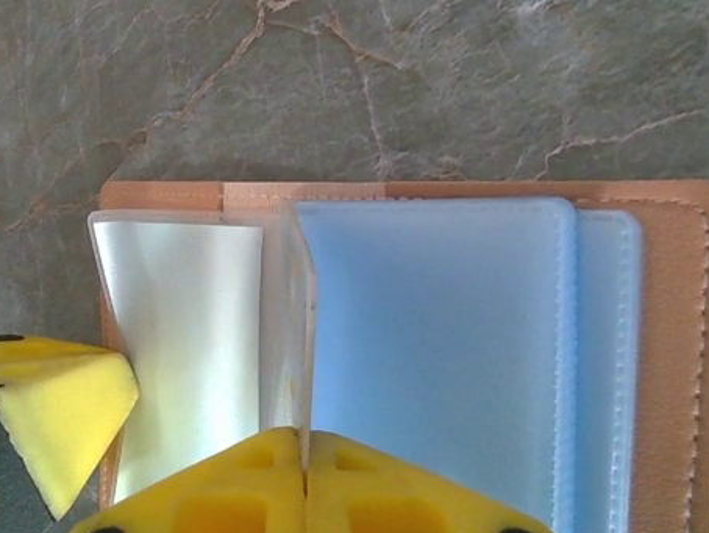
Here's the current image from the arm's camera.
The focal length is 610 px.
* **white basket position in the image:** No white basket in this image.
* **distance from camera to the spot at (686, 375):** 95 millimetres.
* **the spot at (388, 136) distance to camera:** 125 millimetres.
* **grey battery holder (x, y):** Not visible.
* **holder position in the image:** (680, 332)
